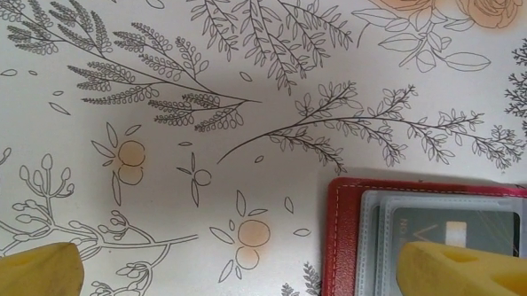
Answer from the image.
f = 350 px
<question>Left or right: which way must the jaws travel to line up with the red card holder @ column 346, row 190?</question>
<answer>right</answer>
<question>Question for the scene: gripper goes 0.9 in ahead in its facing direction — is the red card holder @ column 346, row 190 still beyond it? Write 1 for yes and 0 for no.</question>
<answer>1</answer>
